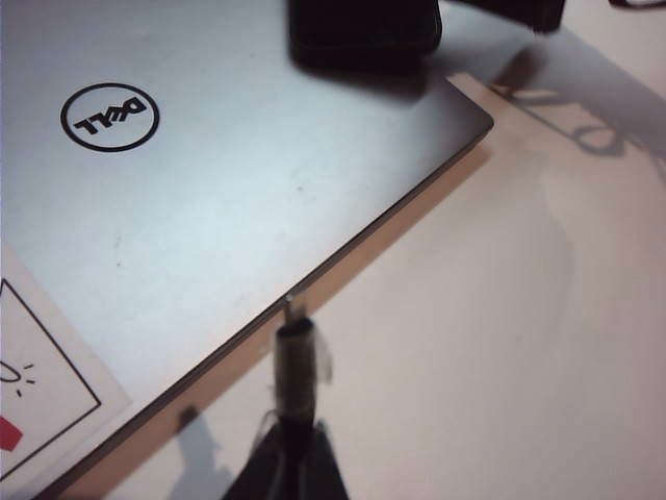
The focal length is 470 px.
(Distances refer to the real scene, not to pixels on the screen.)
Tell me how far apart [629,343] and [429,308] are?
0.104 meters

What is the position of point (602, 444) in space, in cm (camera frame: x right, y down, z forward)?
(11.4, 8.4, 20.8)

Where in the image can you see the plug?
[293,350]

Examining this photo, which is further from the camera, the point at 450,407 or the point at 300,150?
the point at 300,150

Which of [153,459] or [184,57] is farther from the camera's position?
[184,57]

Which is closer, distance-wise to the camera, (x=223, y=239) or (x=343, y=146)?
(x=223, y=239)

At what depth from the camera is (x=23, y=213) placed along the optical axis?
0.182m

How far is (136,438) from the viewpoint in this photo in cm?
17.1

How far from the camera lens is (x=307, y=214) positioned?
21.0 cm

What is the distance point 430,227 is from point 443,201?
2.0 cm

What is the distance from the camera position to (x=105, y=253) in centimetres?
18.2

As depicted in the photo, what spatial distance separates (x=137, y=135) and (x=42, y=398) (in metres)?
0.113

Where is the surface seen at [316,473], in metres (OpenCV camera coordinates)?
(-0.004, 0.038, 0.080)

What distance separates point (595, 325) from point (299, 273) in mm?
152

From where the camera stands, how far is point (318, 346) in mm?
201

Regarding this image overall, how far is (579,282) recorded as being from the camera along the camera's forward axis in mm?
247

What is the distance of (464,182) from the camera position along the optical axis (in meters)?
0.263

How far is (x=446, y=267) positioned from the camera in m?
0.234
